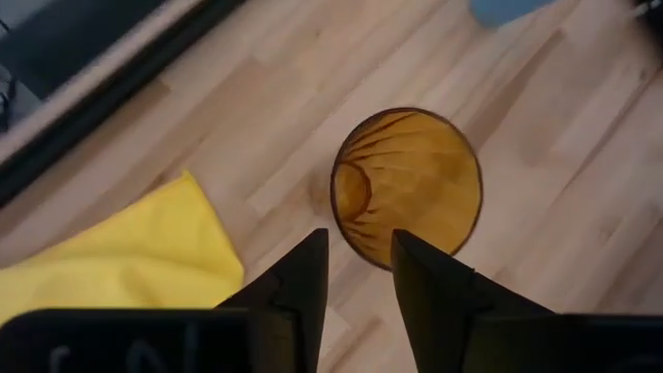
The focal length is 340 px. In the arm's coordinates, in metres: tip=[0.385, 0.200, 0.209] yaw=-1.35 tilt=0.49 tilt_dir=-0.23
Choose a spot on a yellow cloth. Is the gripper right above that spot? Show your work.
Yellow cloth: pixel (152, 260)
Going straight down, the gripper lands at: (294, 229)
Error right in the image ≈ -0.121 m
Error up in the image ≈ -0.025 m
Image right, in the arm's axes = (cos(yaw), sin(yaw)) = (cos(-1.35), sin(-1.35)) = (0.219, -0.976)
Image up, in the arm's axes = (-sin(yaw), cos(yaw)) = (0.976, 0.219)
Move = error right * image right + error up * image up = -0.121 * (0.219, -0.976) + (-0.025) * (0.976, 0.219) = (-0.051, 0.113) m
Target = tip + move = (0.385, 0.200) + (-0.051, 0.113) = (0.334, 0.313) m
Length of the move = sqrt((-0.051)^2 + 0.113^2) = 0.124 m
Lined up (within 0.02 m)? 0.124 >= 0.02, so no
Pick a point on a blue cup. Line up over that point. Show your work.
Blue cup: pixel (491, 16)
Going straight down, the gripper lands at: (294, 229)
Error right in the image ≈ 0.211 m
Error up in the image ≈ 0.230 m
Image right, in the arm's axes = (cos(yaw), sin(yaw)) = (cos(-1.35), sin(-1.35)) = (0.219, -0.976)
Image up, in the arm's axes = (-sin(yaw), cos(yaw)) = (0.976, 0.219)
Move = error right * image right + error up * image up = 0.211 * (0.219, -0.976) + 0.230 * (0.976, 0.219) = (0.271, -0.156) m
Target = tip + move = (0.385, 0.200) + (0.271, -0.156) = (0.656, 0.044) m
Length of the move = sqrt(0.271^2 + (-0.156)^2) = 0.313 m
Already lined up (within 0.02 m)? 0.313 >= 0.02, so no
